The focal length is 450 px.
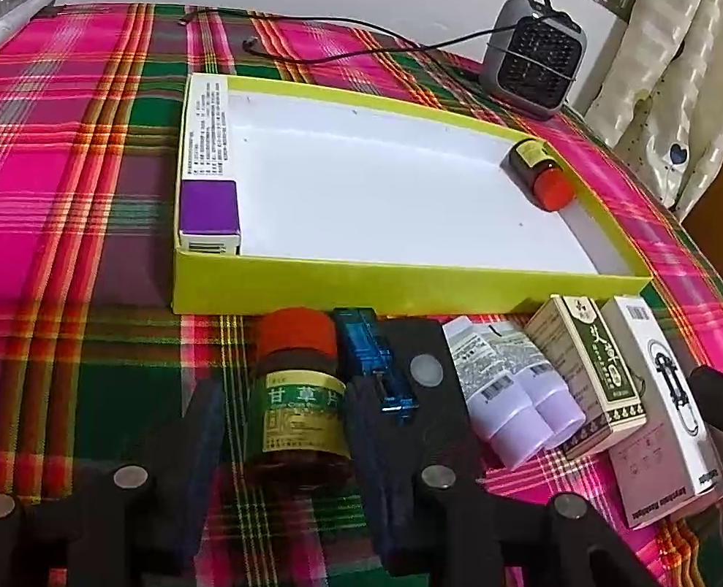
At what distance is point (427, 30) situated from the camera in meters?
0.68

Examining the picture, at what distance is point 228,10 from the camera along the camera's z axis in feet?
1.46

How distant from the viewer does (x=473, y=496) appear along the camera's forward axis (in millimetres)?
77

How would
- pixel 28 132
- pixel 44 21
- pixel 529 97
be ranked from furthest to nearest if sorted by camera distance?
pixel 529 97 → pixel 44 21 → pixel 28 132

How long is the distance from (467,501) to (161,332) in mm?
127

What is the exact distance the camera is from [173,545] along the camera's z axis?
0.213 ft

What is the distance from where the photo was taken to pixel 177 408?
0.459 ft

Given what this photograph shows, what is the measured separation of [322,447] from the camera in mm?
117

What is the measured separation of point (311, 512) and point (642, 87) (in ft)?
3.21

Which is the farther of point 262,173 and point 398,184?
point 398,184

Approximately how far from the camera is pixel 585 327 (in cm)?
19.2

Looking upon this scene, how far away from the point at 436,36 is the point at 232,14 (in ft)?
1.30

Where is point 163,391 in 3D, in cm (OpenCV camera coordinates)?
(-6.7, 3.5, 14.2)

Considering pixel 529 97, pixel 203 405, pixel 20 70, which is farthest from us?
pixel 529 97

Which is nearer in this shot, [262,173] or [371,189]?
[262,173]

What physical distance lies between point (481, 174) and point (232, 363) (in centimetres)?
23.8

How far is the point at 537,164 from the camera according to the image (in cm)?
30.9

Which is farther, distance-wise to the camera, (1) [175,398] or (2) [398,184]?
(2) [398,184]

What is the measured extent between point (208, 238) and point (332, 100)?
0.17m

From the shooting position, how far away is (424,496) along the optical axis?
0.08 m

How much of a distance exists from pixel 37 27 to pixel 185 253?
1.351 ft

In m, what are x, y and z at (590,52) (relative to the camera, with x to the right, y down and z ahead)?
(0.520, -0.501, 0.780)

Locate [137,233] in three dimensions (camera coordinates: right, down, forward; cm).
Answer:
(-10.0, -2.7, 18.2)
